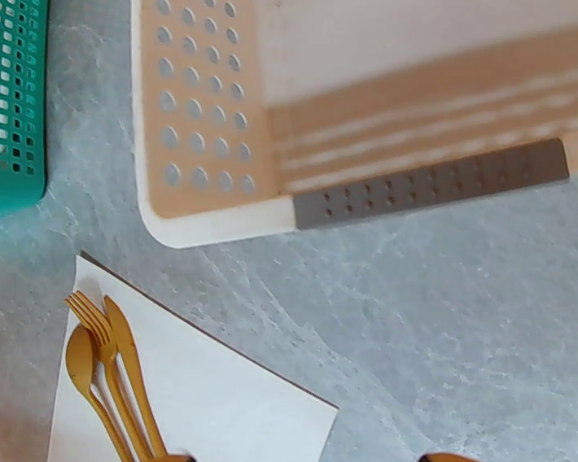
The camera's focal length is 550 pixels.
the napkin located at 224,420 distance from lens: 11.1 in
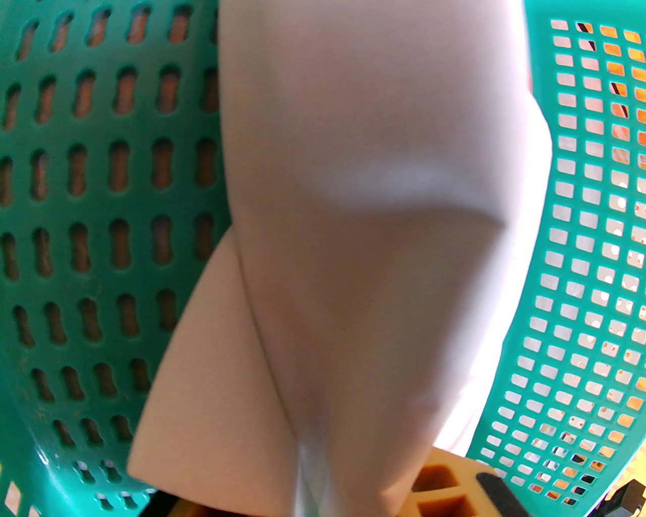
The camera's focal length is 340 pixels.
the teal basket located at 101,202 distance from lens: 2.1 in
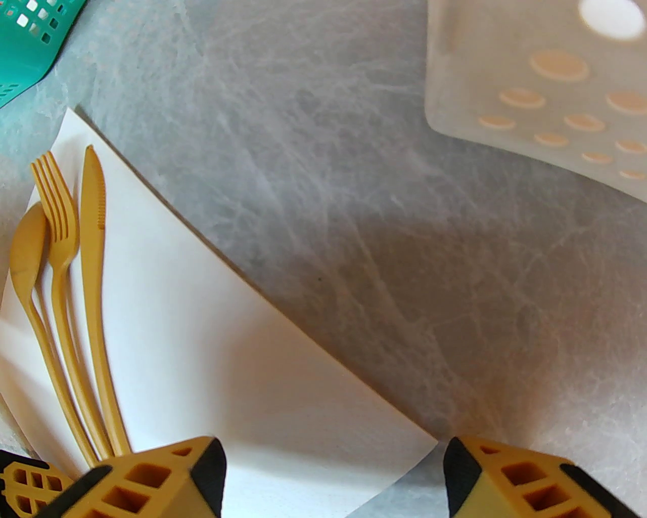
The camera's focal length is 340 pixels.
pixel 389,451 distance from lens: 3.8 in
